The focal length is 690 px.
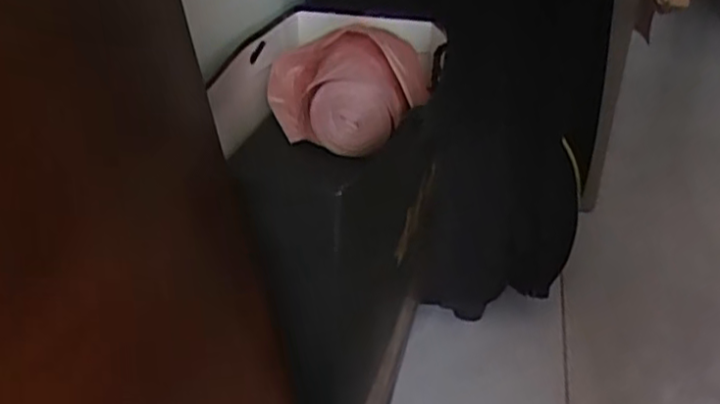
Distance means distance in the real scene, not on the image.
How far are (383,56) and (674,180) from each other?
4.525 ft

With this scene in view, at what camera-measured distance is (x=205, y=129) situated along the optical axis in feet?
1.111

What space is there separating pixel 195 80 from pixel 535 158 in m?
0.430

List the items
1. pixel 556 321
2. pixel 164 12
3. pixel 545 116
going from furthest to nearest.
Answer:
pixel 556 321 > pixel 545 116 > pixel 164 12

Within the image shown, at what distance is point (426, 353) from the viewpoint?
737mm

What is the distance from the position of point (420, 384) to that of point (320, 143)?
305 millimetres

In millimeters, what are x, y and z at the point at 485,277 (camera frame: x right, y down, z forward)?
(134, 82, 745)

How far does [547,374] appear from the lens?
0.735 meters

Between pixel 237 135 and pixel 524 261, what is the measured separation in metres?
0.337

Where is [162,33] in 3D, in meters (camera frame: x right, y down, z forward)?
(-0.076, -0.064, 0.266)

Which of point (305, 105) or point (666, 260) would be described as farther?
point (666, 260)

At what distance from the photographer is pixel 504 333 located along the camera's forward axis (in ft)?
2.589

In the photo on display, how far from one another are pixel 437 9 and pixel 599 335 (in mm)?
399

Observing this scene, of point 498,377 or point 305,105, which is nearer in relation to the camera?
point 305,105

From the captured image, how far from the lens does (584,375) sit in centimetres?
72.0

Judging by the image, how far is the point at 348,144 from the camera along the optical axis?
517 millimetres

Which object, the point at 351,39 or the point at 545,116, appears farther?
the point at 545,116

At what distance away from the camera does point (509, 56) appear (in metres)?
0.546

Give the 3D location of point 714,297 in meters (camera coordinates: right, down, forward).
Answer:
(0.851, 0.230, 1.665)

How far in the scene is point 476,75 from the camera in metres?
0.517

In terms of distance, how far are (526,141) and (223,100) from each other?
274 mm

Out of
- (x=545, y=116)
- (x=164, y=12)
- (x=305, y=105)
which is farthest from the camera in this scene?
(x=545, y=116)

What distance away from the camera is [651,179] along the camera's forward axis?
167.1 centimetres
